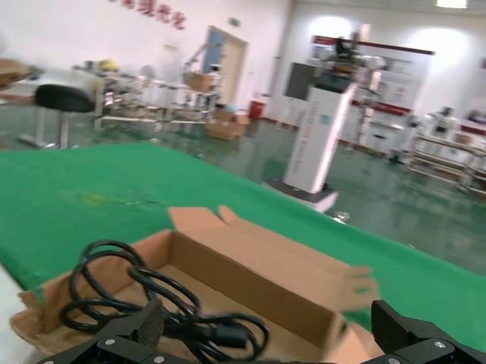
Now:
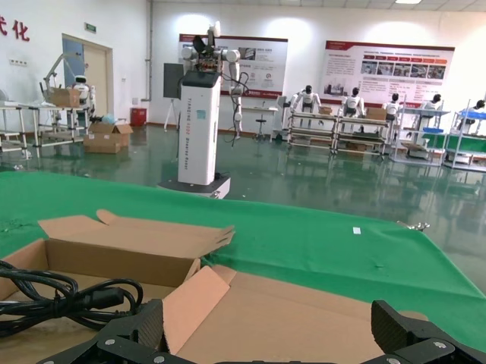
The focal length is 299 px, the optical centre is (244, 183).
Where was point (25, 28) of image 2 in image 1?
[183, 18]
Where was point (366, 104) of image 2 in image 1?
out of view
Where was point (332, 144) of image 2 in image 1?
[461, 179]
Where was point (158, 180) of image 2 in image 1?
[259, 174]
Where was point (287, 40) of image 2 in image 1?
[434, 53]
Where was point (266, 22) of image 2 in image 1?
[413, 31]
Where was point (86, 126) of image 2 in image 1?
[210, 110]
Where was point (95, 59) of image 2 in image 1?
[231, 51]
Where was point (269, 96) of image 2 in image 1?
[396, 112]
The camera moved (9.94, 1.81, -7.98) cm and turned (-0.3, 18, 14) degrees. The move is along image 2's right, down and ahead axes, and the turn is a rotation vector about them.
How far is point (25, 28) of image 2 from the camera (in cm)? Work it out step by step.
Match in image 1: (183, 18)
Lens distortion: small
Corrected for the turn = (183, 18) rotated by (0.3, -18, -14) degrees = (28, 26)
Parallax in x = 28 - 25 = 3 px, too small to triangulate
Depth ≈ 449.1 cm
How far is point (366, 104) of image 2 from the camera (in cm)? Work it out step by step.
Match in image 1: out of view, so can't triangulate
Depth ≈ 624.4 cm
